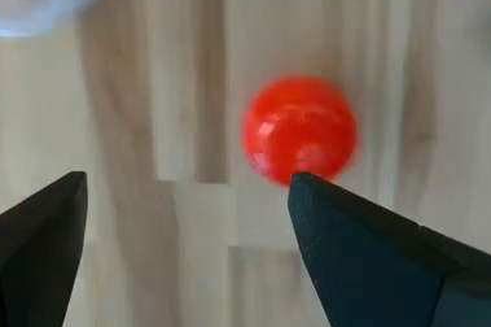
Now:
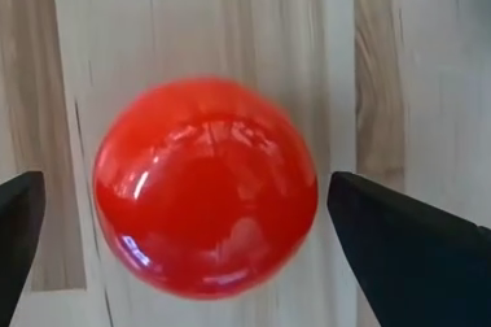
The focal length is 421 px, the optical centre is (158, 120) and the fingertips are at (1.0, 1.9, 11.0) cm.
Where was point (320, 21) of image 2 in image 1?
[384, 45]
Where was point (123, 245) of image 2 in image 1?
[253, 159]
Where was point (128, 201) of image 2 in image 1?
[257, 138]
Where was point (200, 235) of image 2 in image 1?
[296, 154]
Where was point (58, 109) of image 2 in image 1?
[222, 83]
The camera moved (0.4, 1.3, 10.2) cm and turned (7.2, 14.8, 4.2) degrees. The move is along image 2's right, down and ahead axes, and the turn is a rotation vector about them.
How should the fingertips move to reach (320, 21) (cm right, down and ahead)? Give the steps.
Match in image 1: (384, 45)
Lens distortion: small
Without the rotation = (384, 45) rotated by (-7.2, -14.8, -4.2) degrees = (253, 92)
Parallax in y = 92 - 21 = 71 px
Pixels from centre = 92 - 120 = -28 px
Depth = (focal length × move down - pixels from centre × move ahead) / parallax = (421 × 1.3 - (-28) × 10.2) / 71 = (547.3 - (-285.6)) / 71 = 832.9 / 71 = 11.7 cm
Right of the camera = (x - centre x) × depth / focal length = (320 - 158) × 11.7 / 421 = 4.5 cm
Down from the camera = (y - centre y) × depth / focal length = (21 - 120) × 11.7 / 421 = -2.8 cm
Offset = (right, down, depth) - fingertips = (4.5, -2.8, 11.7) - (1.0, 1.9, 11.0) = (3.5, -4.7, 0.7) cm
Between the fingers? no
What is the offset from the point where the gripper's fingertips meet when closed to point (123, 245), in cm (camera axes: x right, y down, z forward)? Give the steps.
Match in image 1: (253, 159)
Lens distortion: small
Without the rotation = (253, 159) rotated by (-7.2, -14.8, -4.2) degrees = (148, 209)
Parallax in y = 209 - 245 = -36 px
Pixels from centre = 209 - 120 = 89 px
Depth = (focal length × move down - pixels from centre × move ahead) / parallax = (421 × 1.3 - 89 × 10.2) / (-36) = (547.3 - 907.8) / (-36) = -360.5 / (-36) = 10.0 cm
Right of the camera = (x - centre x) × depth / focal length = (123 - 158) × 10.0 / 421 = -0.8 cm
Down from the camera = (y - centre y) × depth / focal length = (245 - 120) × 10.0 / 421 = 3.0 cm
Offset = (right, down, depth) - fingertips = (-0.8, 3.0, 10.0) - (1.0, 1.9, 11.0) = (-1.8, 1.1, -1.0) cm
Between the fingers? yes
